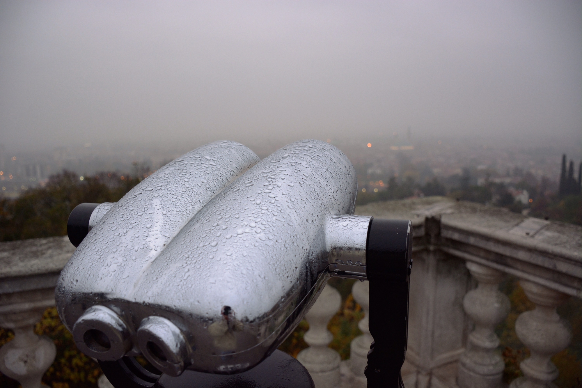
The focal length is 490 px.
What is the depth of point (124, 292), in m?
0.573
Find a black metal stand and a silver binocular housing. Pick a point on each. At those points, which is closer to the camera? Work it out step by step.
Black metal stand: pixel (292, 370), depth ≈ 77.1 cm
Silver binocular housing: pixel (211, 256), depth ≈ 56.5 cm
Compare the depths: 56.5 < 77.1
Closer to the camera: silver binocular housing
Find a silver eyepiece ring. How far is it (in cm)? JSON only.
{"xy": [101, 334], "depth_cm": 58.8}
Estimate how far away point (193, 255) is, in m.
0.576
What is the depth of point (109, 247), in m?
0.625
